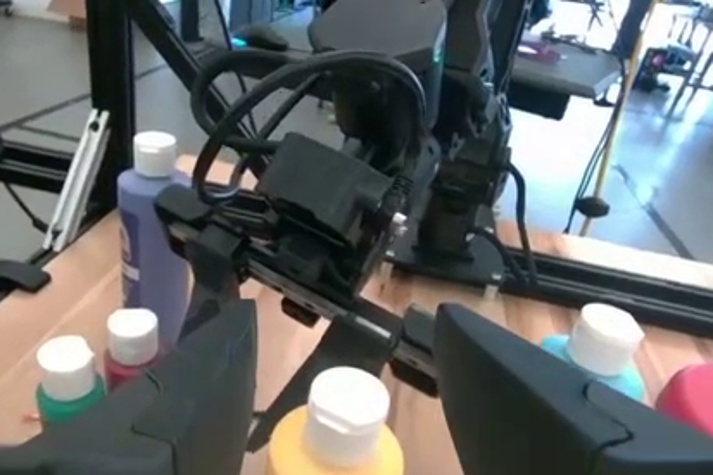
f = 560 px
Operator question: how far should I jog the arm left/right and up/down to center on the yellow bottle at column 334, row 470?
[a] left: 0 millimeters / down: 76 millimeters
[b] left: 0 millimeters / up: 76 millimeters
Answer: [a] left: 0 millimeters / down: 76 millimeters
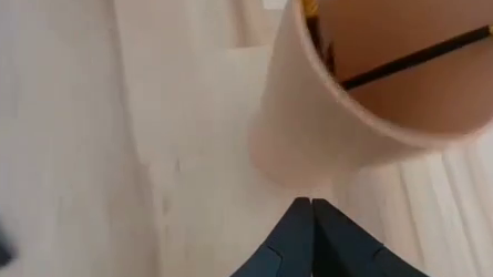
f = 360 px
Operator question: how far should I jog the arm left/right and up/down to center on the brush at column 430, row 49?
[a] left: 42 millimeters / up: 54 millimeters
[b] right: 42 millimeters / down: 54 millimeters
[c] right: 42 millimeters / up: 54 millimeters
[d] left: 42 millimeters / down: 54 millimeters
Answer: [c] right: 42 millimeters / up: 54 millimeters
